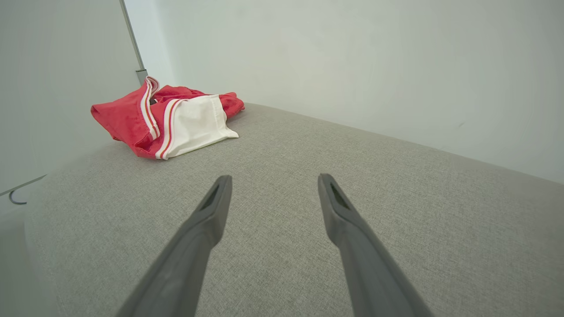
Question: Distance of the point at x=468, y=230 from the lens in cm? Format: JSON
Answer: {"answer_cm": 19.4}

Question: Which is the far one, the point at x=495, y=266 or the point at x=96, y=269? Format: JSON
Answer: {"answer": "point at x=96, y=269"}

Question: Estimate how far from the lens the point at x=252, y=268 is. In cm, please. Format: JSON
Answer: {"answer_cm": 18.4}

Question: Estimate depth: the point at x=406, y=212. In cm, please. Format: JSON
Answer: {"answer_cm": 21.5}

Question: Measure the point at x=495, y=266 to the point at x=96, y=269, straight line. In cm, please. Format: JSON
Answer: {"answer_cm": 36.3}

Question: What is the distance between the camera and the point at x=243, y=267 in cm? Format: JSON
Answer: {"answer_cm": 18.5}

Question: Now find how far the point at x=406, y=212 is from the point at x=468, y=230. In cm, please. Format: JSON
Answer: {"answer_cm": 5.5}

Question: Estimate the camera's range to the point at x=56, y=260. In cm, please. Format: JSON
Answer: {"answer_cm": 22.1}

